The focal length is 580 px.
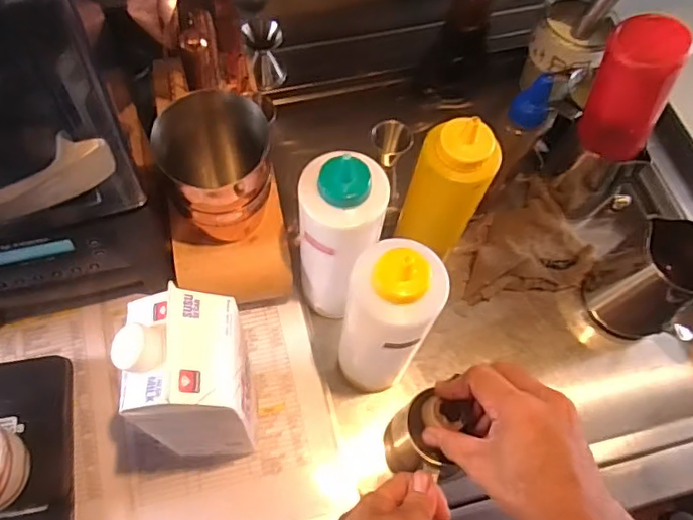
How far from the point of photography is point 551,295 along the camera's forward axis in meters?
0.645

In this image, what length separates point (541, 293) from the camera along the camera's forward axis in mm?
646

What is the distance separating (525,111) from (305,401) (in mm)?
334

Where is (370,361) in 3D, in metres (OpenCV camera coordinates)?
(0.020, 0.094, 0.540)

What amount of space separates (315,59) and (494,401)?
490 millimetres

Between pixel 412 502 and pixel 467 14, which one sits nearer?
pixel 412 502

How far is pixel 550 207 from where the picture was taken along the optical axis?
2.176ft

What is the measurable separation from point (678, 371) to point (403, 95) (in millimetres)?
447

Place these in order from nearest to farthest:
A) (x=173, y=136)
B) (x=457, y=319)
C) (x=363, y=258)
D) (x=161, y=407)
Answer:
1. (x=161, y=407)
2. (x=363, y=258)
3. (x=173, y=136)
4. (x=457, y=319)

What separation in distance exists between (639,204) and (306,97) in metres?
0.413

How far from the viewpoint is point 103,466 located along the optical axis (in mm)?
505

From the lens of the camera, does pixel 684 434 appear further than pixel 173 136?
Yes

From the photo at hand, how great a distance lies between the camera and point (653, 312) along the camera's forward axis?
23.85 inches

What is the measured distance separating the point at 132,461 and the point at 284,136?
44.9cm

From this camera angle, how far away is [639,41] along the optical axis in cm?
50.3

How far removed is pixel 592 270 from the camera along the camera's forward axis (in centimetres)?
63.6

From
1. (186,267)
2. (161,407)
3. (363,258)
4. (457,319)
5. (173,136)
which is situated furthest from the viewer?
(457,319)

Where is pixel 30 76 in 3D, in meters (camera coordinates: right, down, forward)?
(-0.280, -0.162, 0.496)

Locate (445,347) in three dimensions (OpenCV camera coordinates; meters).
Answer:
(0.100, 0.090, 0.607)

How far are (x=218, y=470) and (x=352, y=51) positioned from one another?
513 millimetres

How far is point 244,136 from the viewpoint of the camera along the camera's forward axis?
0.464 metres

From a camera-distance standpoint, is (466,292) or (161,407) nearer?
(161,407)

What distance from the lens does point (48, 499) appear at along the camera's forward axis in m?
0.478
